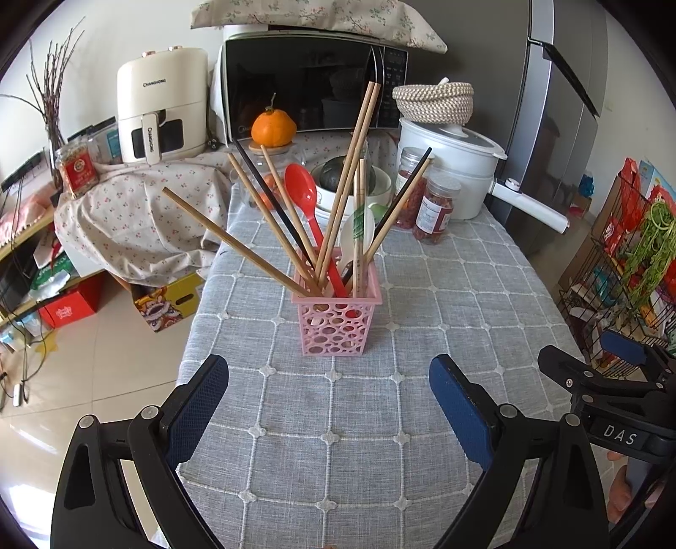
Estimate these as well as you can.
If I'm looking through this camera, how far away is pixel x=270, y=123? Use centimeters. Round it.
Estimated at 37 cm.
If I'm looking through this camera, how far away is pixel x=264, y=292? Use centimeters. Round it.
Estimated at 35 cm.
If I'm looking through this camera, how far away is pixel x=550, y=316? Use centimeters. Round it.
Estimated at 33 cm.
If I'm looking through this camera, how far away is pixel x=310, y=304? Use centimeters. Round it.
Estimated at 22 cm.
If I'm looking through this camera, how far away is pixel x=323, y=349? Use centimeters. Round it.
Estimated at 28 cm.
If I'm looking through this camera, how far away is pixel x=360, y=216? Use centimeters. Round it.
Estimated at 23 cm.
